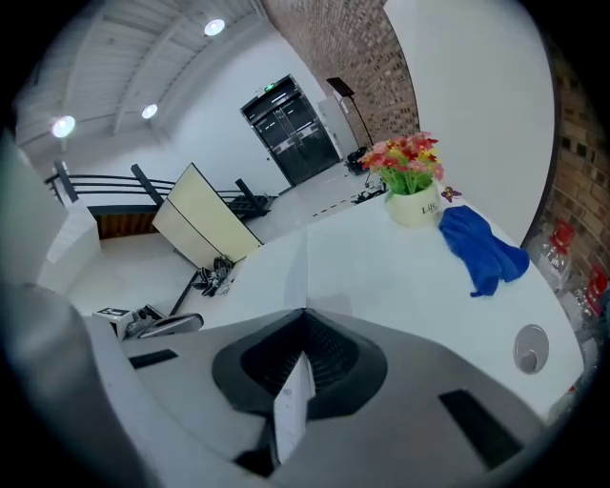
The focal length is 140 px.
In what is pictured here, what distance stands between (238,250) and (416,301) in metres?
2.788

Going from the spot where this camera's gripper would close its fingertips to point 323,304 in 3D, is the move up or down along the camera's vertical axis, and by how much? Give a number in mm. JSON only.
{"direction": "down", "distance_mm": 72}

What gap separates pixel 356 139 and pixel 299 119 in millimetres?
2012

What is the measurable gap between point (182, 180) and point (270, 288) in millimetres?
2496

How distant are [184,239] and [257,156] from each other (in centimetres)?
356.9

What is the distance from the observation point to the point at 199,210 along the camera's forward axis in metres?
2.051

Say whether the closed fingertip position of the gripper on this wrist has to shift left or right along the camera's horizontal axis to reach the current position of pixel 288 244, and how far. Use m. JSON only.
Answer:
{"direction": "left", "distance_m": 0.055}

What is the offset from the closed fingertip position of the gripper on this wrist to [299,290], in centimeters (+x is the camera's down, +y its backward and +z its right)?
(6.5, -21.9, -0.6)

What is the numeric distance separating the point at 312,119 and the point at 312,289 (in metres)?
5.159

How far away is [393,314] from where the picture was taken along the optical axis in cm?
18.3

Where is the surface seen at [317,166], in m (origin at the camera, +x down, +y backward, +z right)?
(-2.544, -4.615, 0.433)

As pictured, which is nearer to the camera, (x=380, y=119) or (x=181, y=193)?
(x=380, y=119)

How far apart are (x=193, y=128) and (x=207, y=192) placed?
14.164ft

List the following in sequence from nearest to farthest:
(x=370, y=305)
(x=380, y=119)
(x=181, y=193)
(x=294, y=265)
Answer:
(x=370, y=305), (x=294, y=265), (x=380, y=119), (x=181, y=193)

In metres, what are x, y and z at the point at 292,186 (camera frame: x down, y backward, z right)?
(-1.964, -5.040, -0.481)

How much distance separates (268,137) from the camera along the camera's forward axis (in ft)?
13.374

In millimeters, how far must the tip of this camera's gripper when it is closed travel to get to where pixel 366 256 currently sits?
233

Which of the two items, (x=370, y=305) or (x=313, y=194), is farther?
(x=313, y=194)

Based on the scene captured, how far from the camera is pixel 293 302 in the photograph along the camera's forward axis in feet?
1.004

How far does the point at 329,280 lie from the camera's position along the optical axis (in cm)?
30.1

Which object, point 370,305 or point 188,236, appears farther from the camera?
point 188,236

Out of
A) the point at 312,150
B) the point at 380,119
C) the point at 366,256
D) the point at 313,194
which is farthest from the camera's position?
the point at 312,150

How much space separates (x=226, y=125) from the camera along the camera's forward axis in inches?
143.21

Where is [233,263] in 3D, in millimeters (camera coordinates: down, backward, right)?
(488, -2776, -1478)

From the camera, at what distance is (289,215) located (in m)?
3.091

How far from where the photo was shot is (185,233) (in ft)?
7.562

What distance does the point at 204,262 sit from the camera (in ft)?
9.082
